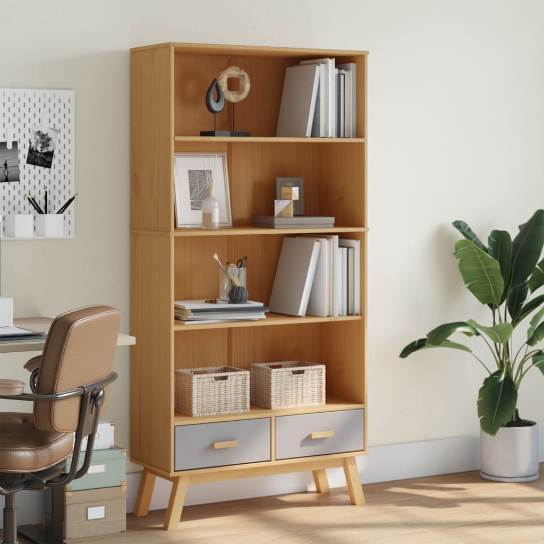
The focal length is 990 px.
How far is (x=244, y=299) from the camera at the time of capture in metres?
4.12

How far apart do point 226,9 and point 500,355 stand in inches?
86.6

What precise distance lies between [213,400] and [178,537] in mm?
561

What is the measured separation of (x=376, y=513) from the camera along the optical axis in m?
4.24

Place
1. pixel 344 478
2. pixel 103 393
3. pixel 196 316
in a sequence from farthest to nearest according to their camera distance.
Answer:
pixel 344 478, pixel 196 316, pixel 103 393

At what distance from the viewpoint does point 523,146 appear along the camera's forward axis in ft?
16.6

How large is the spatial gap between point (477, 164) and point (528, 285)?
691 millimetres

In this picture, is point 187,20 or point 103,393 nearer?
point 103,393

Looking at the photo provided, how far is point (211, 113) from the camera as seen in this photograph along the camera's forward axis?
4305mm

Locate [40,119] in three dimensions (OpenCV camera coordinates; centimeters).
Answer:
(-93, -61, 396)

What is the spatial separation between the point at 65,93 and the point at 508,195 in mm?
2322

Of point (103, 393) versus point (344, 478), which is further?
point (344, 478)

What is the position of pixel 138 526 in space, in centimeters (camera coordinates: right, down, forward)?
(-55, 104, 405)

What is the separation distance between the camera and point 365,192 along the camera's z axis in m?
4.23

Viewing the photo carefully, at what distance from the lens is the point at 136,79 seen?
409cm

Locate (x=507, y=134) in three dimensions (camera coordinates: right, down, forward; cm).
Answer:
(119, -70, 502)

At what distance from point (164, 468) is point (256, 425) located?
417mm

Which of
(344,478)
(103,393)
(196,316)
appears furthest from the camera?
(344,478)

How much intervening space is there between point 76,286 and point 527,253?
2.09 metres

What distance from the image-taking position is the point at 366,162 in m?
4.21

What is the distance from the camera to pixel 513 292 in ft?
15.5

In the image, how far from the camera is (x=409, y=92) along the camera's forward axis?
473 cm
